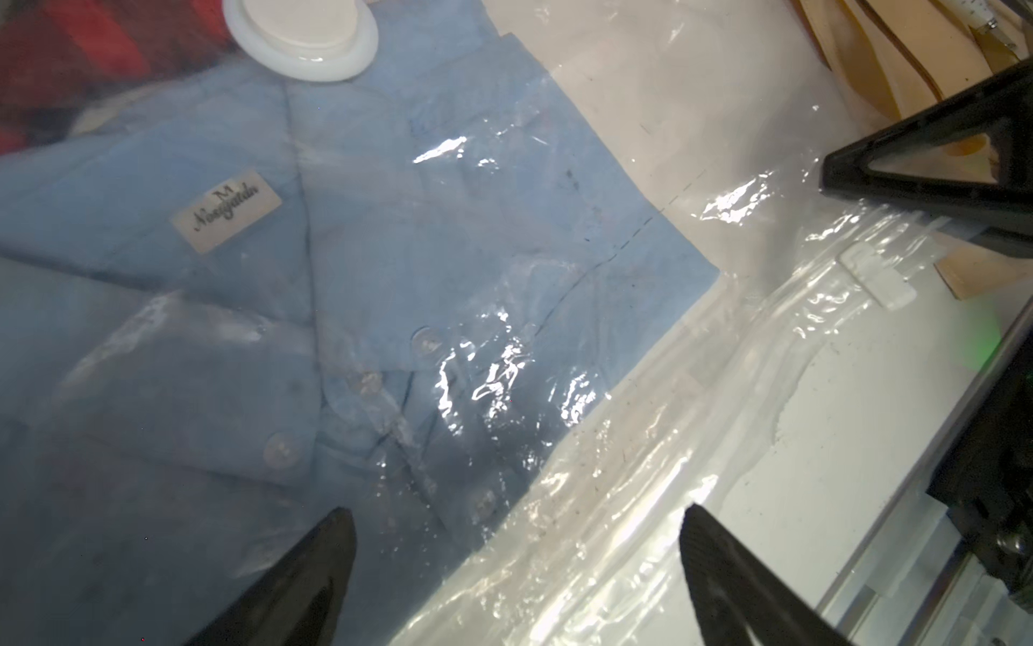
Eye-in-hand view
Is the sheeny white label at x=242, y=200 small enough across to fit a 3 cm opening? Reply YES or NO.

YES

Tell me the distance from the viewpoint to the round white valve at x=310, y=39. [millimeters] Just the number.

128

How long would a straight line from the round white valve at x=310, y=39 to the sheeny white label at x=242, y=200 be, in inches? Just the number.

2.3

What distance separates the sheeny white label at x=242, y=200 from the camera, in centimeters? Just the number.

12.6

